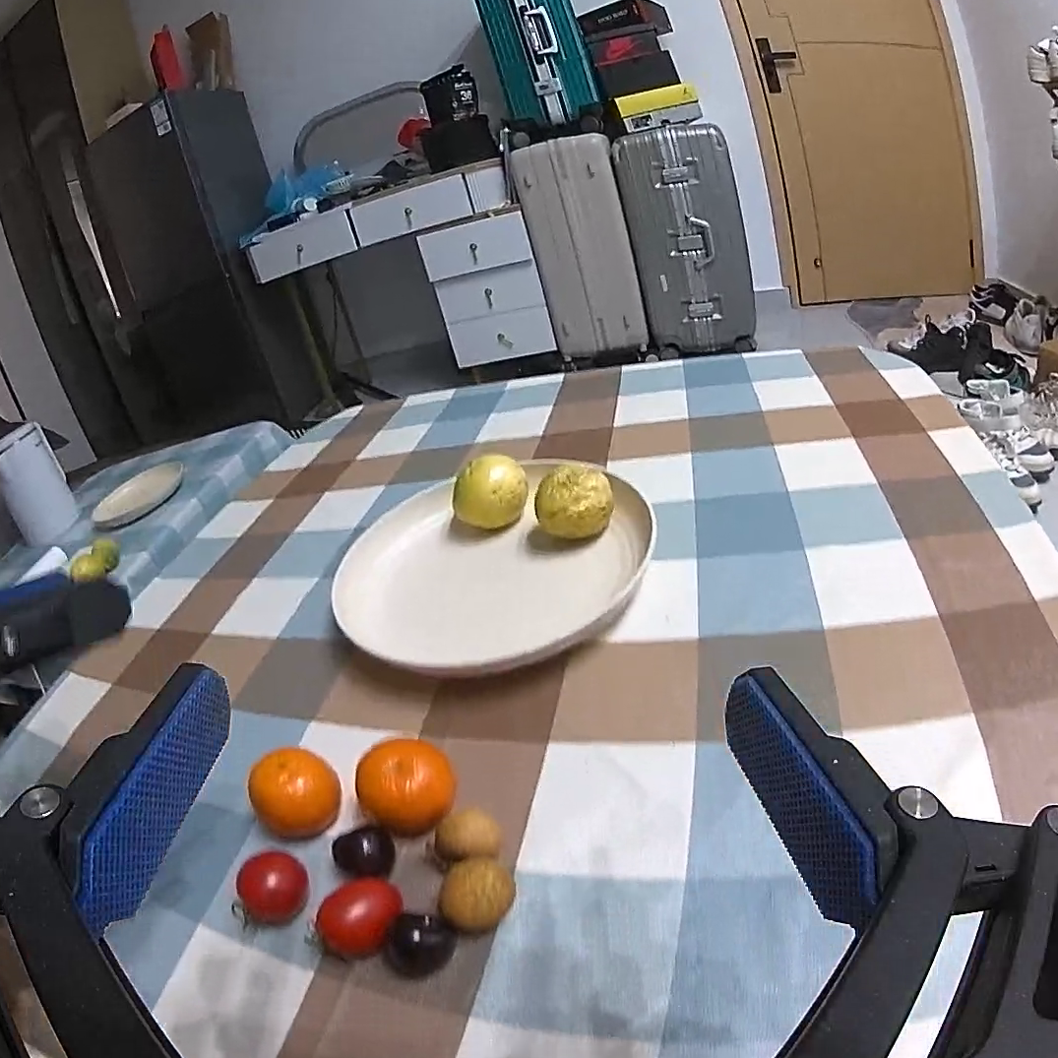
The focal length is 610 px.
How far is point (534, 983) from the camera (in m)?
0.138
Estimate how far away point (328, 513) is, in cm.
45.0
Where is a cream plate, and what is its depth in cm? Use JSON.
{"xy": [441, 596], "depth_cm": 31.7}
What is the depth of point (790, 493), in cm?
31.1
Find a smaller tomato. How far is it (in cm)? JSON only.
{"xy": [272, 881], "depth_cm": 17.1}
